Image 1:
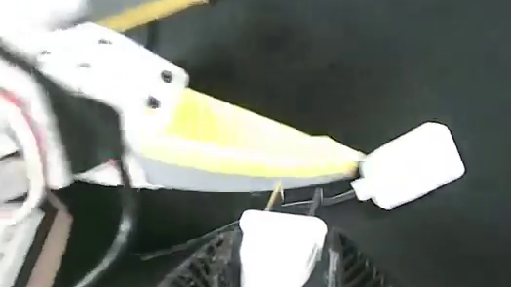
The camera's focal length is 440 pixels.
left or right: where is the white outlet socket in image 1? right
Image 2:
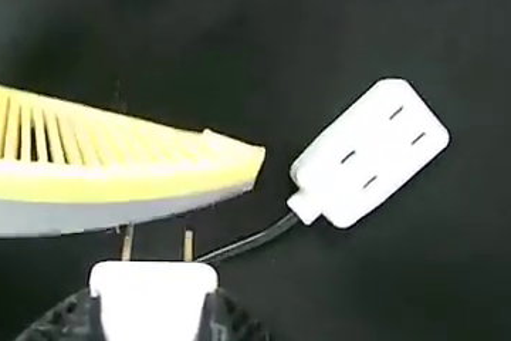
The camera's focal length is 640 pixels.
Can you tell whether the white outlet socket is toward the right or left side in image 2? right
